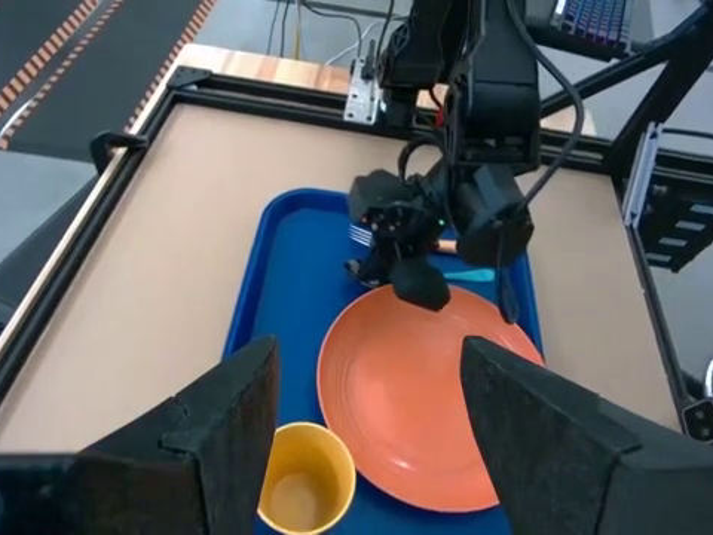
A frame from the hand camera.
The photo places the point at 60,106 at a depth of 2191 millimeters.
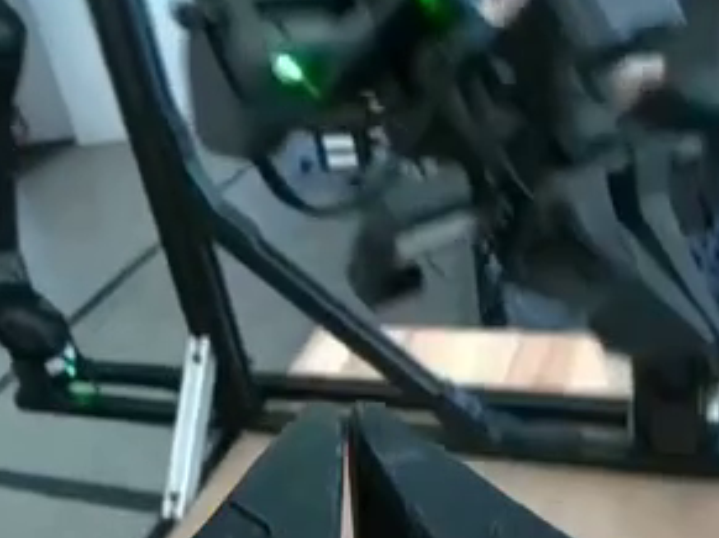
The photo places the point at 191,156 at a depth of 605 millimeters.
